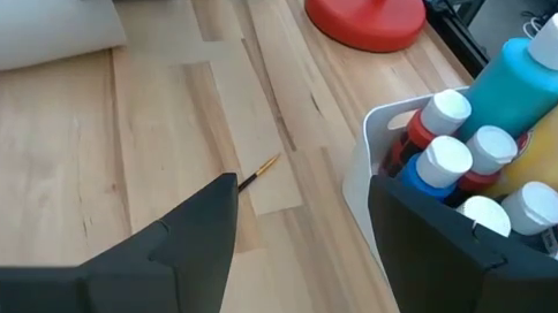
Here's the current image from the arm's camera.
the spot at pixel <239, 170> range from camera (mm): 317
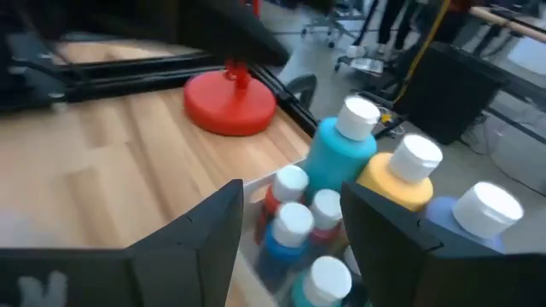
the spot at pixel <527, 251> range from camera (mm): 1511
